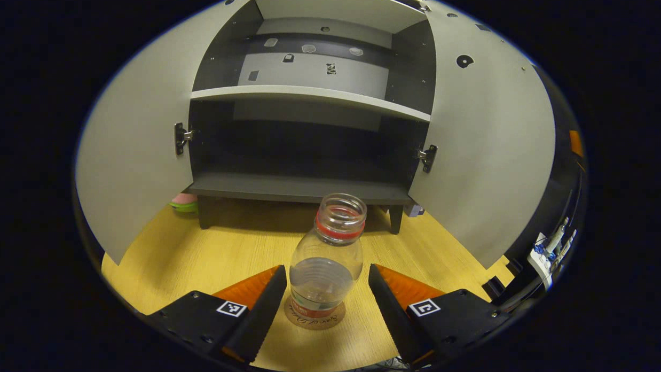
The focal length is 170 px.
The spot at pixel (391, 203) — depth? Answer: 319mm
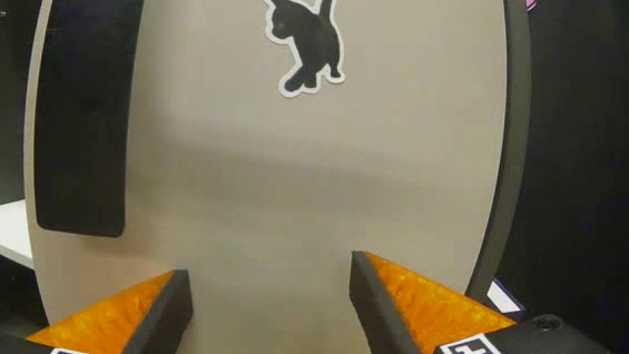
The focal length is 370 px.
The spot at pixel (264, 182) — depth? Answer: 166mm
